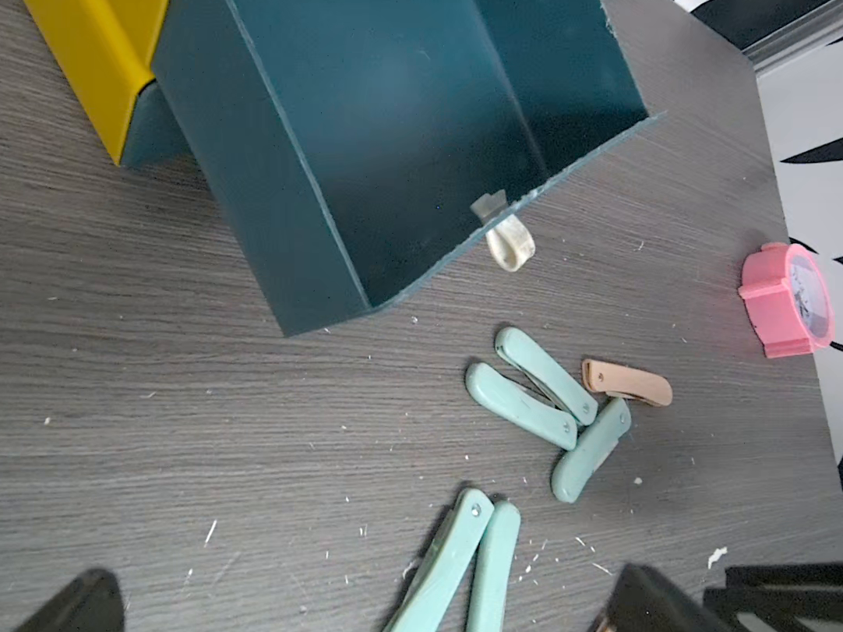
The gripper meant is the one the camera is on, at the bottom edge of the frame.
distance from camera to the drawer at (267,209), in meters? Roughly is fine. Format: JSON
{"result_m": 0.16}
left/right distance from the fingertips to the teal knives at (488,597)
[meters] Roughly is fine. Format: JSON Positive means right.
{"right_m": 0.07}
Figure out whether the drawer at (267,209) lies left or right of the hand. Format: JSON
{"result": "left"}
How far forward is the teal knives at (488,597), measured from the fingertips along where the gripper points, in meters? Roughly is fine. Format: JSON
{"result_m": 0.13}
